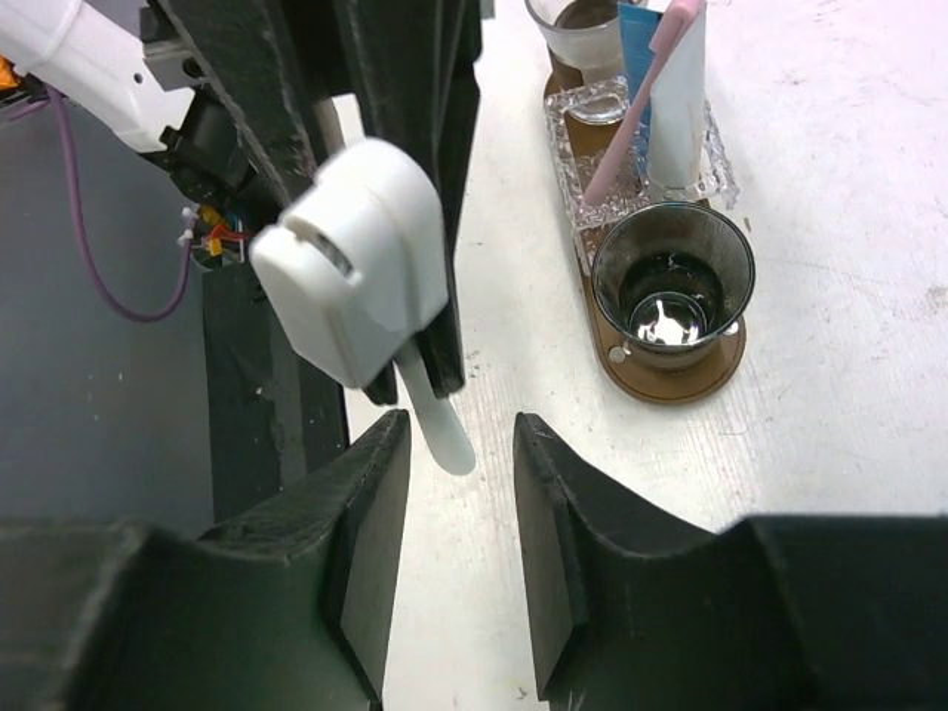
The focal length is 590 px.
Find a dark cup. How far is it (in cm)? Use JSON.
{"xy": [673, 267], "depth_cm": 35.2}
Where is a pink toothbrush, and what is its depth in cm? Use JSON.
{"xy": [679, 22], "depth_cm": 27.2}
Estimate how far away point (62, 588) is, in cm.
3.1
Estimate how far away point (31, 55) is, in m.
0.365
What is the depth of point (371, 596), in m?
0.098
